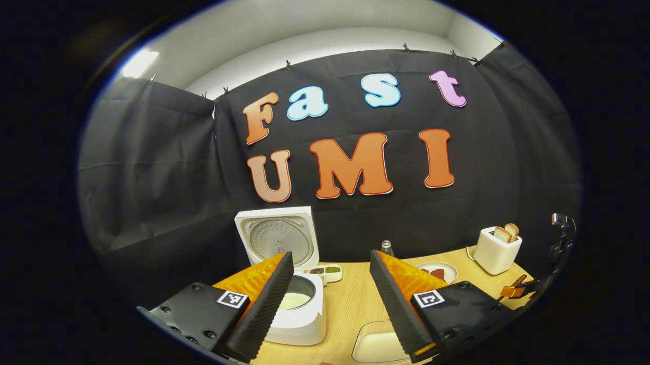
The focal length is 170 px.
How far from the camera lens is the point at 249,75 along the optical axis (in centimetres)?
102.5

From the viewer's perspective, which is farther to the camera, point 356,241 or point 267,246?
point 356,241

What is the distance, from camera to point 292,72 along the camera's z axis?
88.1 centimetres

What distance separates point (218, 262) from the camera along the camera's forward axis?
0.81 metres

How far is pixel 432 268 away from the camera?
1.753 feet

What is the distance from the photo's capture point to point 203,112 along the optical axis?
99.8 centimetres

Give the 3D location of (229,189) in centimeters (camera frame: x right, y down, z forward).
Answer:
(-70.3, 5.4, 111.0)

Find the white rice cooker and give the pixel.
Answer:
(299, 324)

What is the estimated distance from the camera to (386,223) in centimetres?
75.2

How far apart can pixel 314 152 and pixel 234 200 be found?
0.75 meters

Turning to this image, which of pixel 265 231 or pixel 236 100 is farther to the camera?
pixel 236 100

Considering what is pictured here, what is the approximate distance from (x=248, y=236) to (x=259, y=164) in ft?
2.13

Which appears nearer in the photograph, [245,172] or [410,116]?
[410,116]

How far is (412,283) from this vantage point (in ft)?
0.26

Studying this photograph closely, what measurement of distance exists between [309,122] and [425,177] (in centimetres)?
66.1

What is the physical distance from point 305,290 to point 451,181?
0.80 m

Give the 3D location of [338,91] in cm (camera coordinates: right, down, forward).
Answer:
(6.9, -55.9, 78.4)

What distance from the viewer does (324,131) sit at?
0.83 m
